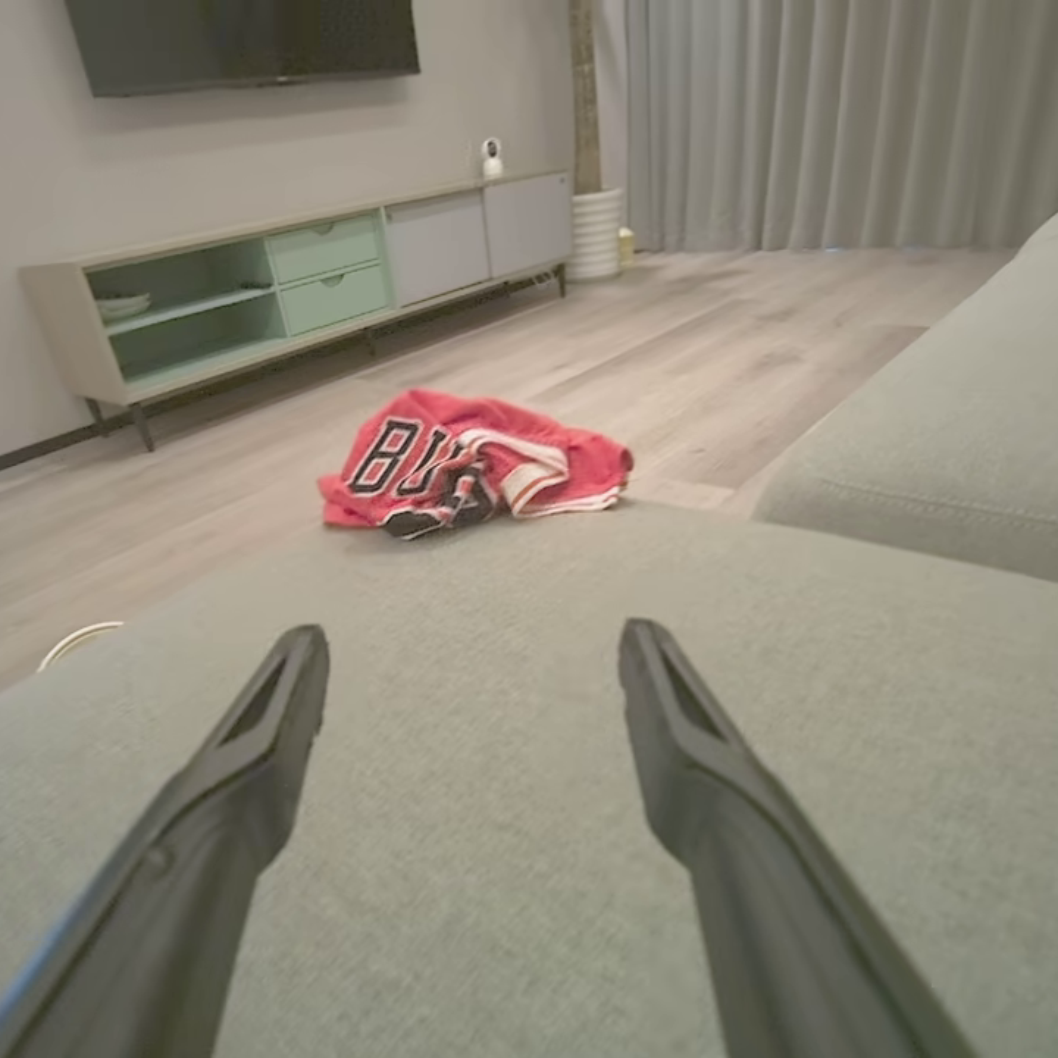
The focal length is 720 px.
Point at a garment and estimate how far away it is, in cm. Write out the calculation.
Pixel: (457, 460)
Edge pixels: (464, 398), (482, 520)
Size in the image = √((482 − 464)² + (520 − 398)²) = 123 px
True size ≈ 8.7 cm
Depth = focal length × true size / size in the image = 720 × 8.7 / 123 = 50.9 cm
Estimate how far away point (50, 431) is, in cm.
211.5
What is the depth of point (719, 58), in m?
3.195
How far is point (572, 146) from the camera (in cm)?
334.1
